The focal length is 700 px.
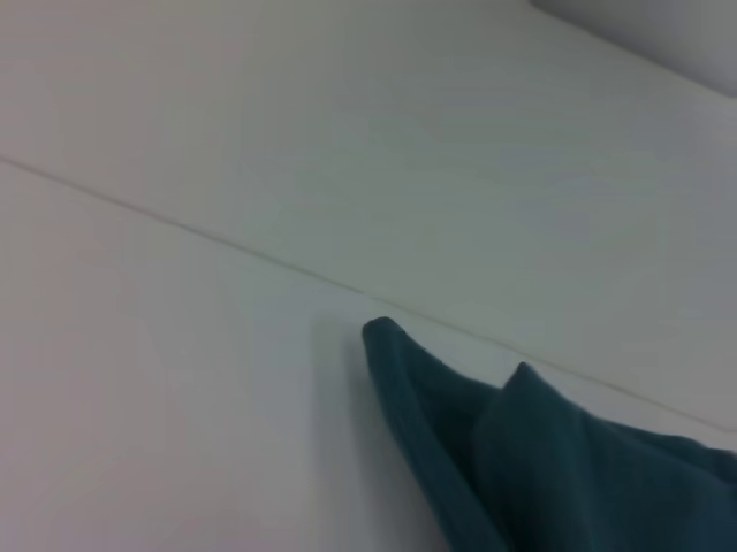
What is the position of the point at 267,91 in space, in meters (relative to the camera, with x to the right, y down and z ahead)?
(-0.058, -0.118, 0.438)

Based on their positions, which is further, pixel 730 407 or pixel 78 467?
pixel 730 407

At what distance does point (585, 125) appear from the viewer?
60.7 centimetres

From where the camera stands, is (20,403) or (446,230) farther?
(446,230)

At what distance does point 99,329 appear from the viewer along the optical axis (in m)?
0.26

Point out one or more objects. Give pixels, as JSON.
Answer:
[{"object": "shirt", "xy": [541, 461]}]

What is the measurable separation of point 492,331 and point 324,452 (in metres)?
0.13

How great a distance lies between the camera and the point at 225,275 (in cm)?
30.5

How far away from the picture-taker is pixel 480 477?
276 millimetres

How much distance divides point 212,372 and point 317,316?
6.0 centimetres

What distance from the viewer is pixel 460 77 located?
0.58 meters

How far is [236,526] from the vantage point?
0.740 ft

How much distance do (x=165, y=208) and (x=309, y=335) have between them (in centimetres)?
9.0

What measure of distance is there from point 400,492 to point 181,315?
109 mm

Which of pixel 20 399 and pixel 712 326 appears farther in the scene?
pixel 712 326

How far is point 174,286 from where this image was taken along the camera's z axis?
0.29 meters

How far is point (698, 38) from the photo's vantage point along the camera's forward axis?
2.664 feet

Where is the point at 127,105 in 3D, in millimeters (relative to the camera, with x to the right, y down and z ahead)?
(-122, -92, 368)
